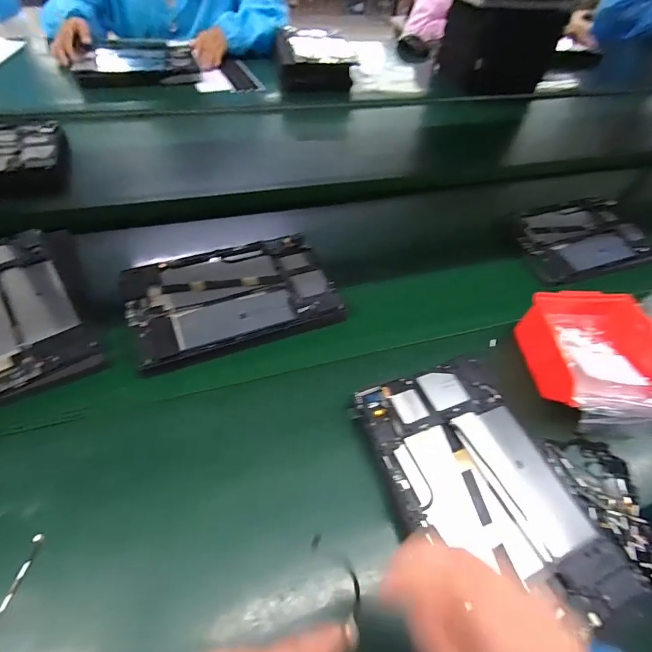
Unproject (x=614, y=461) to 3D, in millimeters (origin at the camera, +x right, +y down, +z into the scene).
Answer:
(297, 139, 405)

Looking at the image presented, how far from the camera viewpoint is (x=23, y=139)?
0.636 meters

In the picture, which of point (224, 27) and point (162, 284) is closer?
point (162, 284)

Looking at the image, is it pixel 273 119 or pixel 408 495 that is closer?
pixel 408 495

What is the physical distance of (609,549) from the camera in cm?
33.1

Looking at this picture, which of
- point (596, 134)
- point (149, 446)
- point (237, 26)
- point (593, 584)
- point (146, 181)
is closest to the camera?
point (593, 584)

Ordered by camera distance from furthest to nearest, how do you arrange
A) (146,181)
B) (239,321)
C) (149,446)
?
(146,181)
(239,321)
(149,446)

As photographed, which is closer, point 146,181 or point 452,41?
point 452,41

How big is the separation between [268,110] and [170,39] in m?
0.343

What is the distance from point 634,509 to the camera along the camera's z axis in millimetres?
375

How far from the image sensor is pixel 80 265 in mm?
509

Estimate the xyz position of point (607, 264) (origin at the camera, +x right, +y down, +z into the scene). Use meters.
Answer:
(0.418, -0.092, 0.584)

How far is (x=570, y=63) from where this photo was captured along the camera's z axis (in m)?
1.274

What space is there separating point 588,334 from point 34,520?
0.613 metres

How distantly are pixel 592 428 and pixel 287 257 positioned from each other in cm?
39.9

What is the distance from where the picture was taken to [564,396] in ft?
1.327

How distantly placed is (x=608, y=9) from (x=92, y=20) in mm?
1593

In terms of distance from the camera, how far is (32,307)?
1.458 ft

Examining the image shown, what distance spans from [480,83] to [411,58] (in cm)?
32.9

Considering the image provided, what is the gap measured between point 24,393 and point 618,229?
830 millimetres

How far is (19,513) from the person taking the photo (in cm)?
32.6

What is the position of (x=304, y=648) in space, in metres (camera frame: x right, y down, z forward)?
(-0.009, 0.139, 0.170)

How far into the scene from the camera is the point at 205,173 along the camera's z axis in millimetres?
1338
